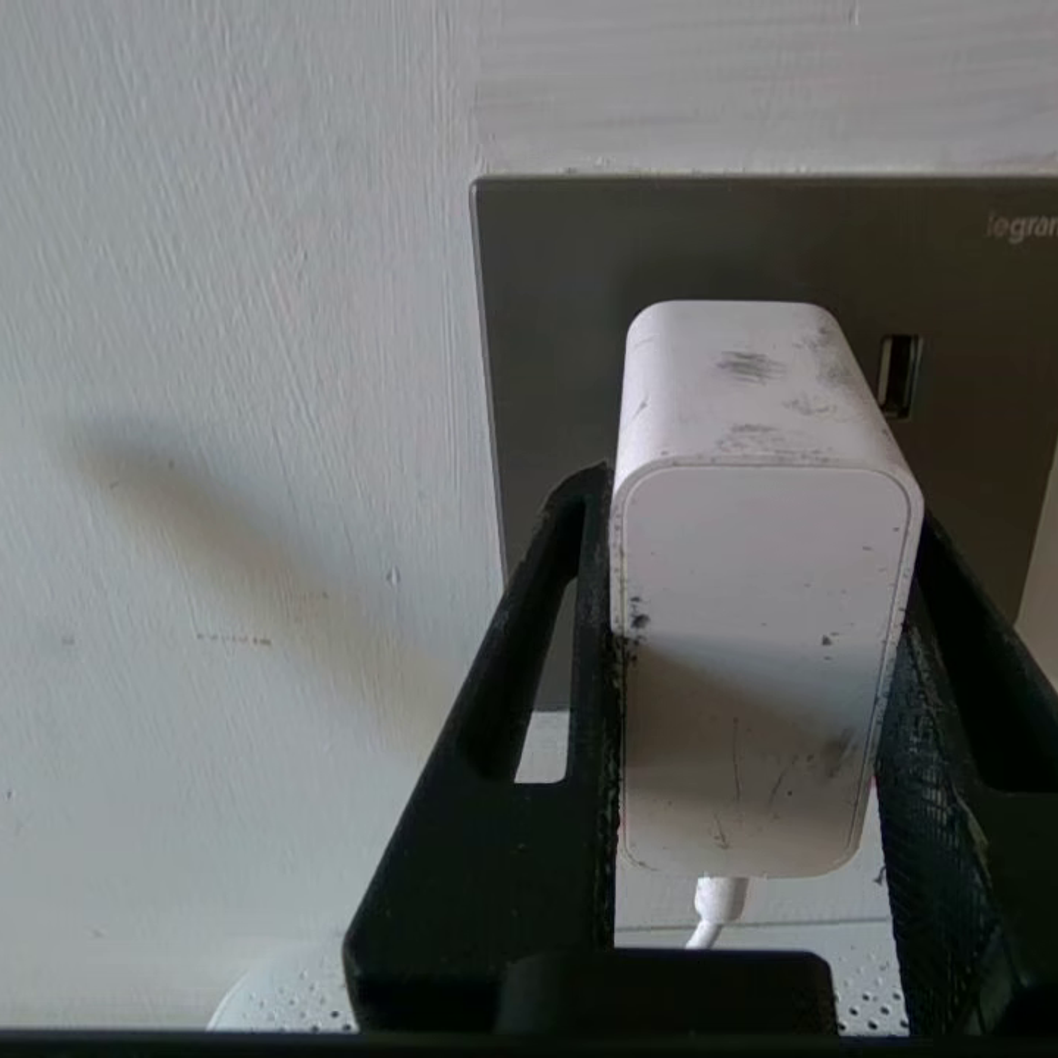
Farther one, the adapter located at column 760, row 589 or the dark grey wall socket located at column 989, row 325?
dark grey wall socket

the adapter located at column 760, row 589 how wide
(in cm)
3.0

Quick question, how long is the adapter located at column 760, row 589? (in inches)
2.9

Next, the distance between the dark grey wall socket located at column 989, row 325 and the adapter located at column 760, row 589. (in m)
0.065

